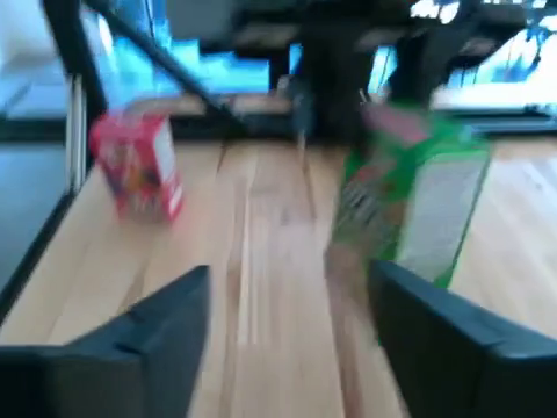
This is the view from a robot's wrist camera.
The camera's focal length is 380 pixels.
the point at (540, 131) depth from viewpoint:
59.7 cm
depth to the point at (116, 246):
42.1 cm
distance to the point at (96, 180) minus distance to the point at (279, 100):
-16.1 cm
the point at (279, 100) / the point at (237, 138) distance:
13.6 cm
